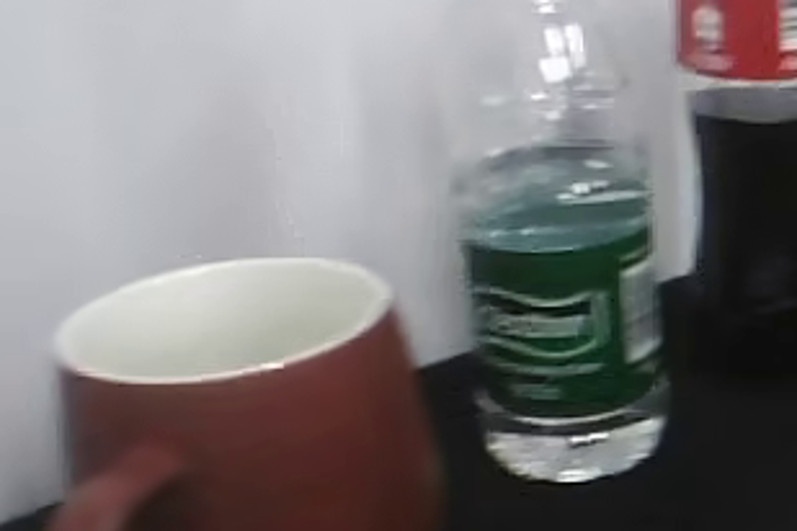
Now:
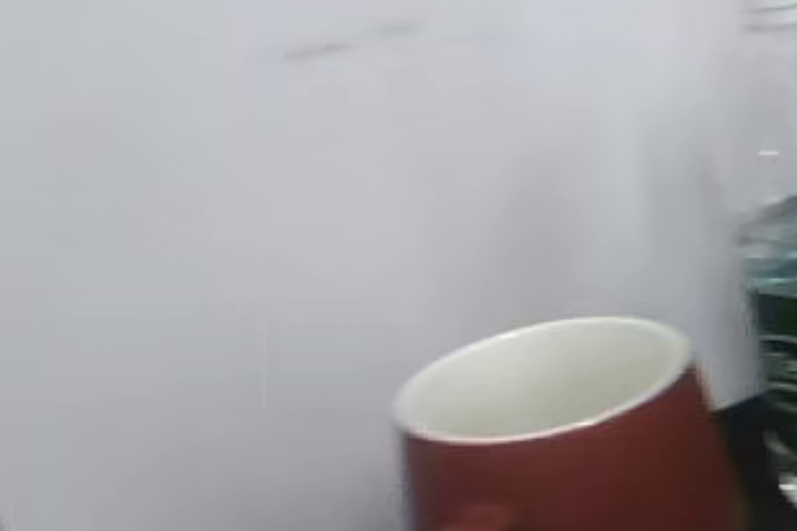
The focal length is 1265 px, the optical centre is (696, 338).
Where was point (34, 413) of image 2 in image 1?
out of view
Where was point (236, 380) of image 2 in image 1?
out of view
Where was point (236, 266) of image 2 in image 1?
out of view
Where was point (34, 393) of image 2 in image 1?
out of view
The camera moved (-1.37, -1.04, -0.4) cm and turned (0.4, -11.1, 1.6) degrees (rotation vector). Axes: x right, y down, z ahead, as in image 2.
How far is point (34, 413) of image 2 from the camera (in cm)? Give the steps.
Same point in image 1: out of view, so can't triangulate
Depth: about 38.0 cm
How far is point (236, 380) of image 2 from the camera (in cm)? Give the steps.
Same point in image 1: out of view, so can't triangulate
Depth: about 40.5 cm
